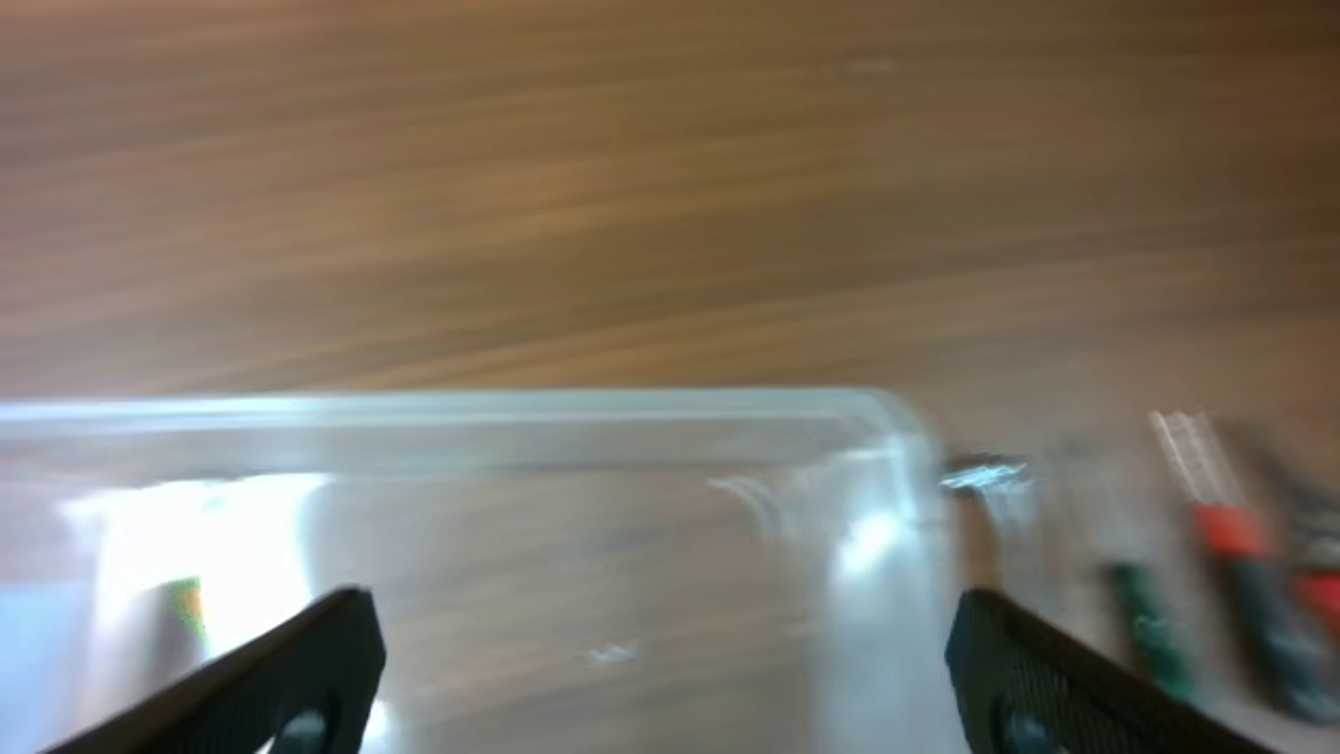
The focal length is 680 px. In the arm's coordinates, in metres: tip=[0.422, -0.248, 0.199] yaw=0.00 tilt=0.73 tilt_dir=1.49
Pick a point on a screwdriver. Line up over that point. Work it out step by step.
Screwdriver: at (1290, 652)
Going straight down, the gripper lands at: (634, 584)
Gap right in the picture ≈ 0.296 m
Gap up in the picture ≈ -0.027 m
Picture right, in the arm's axes = (cos(yaw), sin(yaw)) = (cos(0.00), sin(0.00)) = (1.000, 0.000)
Picture up, in the arm's axes = (-sin(yaw), cos(yaw)) = (0.000, 1.000)
Move = gap right × picture right + gap up × picture up = 0.296 × (1.000, 0.000) + (-0.027) × (0.000, 1.000) = (0.296, -0.027) m
Target = tip + move = (0.422, -0.248) + (0.296, -0.027) = (0.718, -0.275) m
Distance to move = √(0.296² + (-0.027)²) = 0.297 m
Lined up already (within 0.02 m)? 0.297 ≥ 0.02, so no
